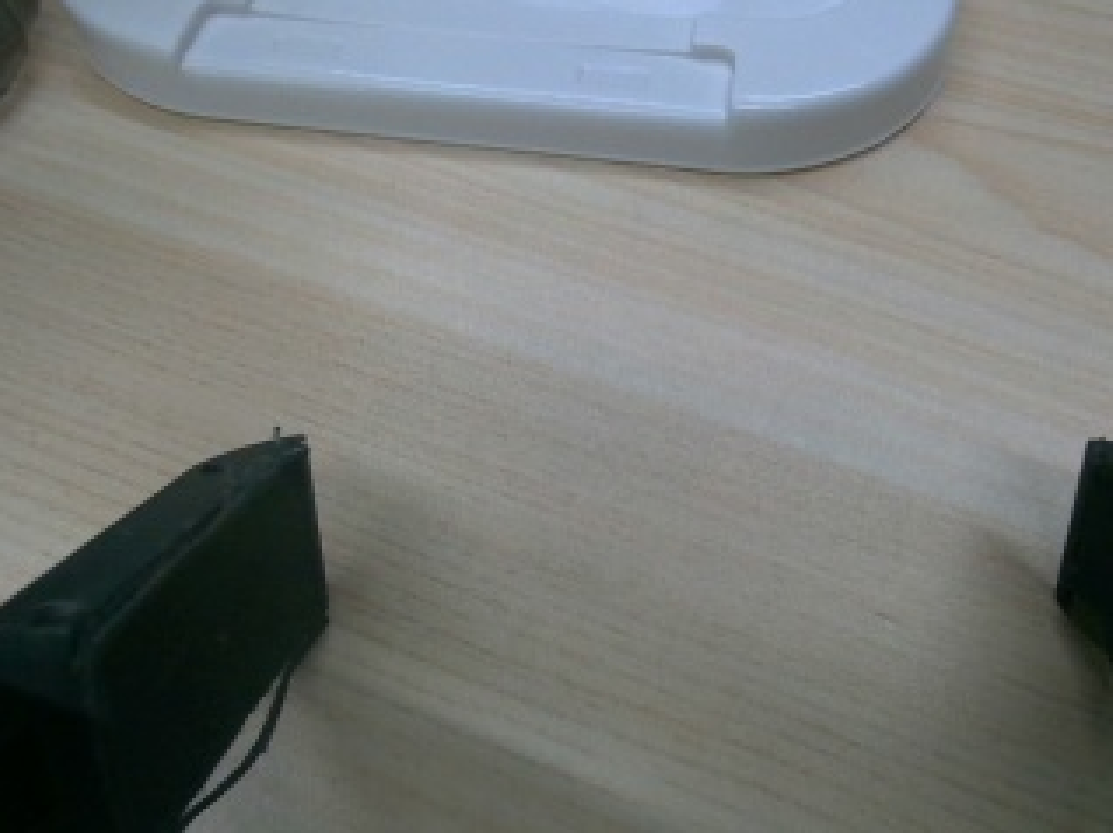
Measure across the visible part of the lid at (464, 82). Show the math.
Real span ≈ 14.6 cm
Edges: (113, 82), (939, 82)
Span in the image = 939 − 113 = 826 px
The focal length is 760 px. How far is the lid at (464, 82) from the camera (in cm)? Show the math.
Distance = focal length × real span ÷ span in the image = 760 × 14.6 ÷ 826 = 13.4 cm
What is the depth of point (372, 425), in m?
0.109
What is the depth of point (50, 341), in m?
0.116
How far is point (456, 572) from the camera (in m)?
0.099
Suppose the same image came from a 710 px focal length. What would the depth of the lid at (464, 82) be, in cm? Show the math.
Distance = focal length × real span ÷ span in the image = 710 × 14.6 ÷ 826 = 12.5 cm
